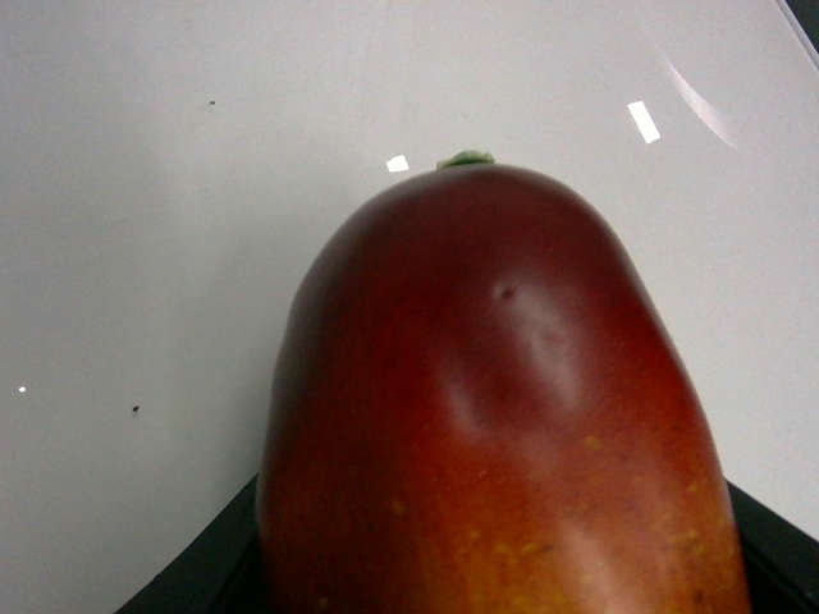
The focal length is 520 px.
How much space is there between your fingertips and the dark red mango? About 1.7 in straight-line.
